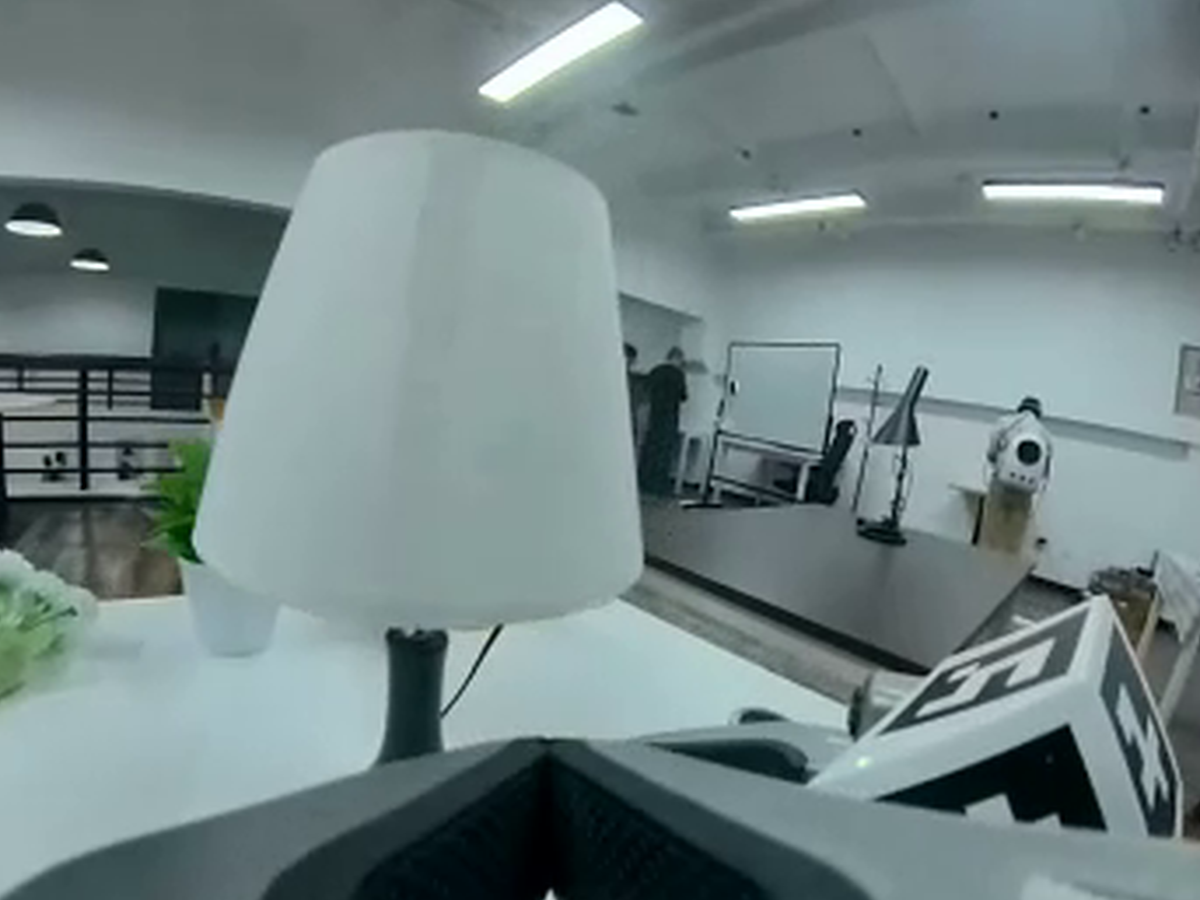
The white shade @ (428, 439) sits sixteen centimetres from the camera.
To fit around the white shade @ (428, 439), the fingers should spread fifteen centimetres.
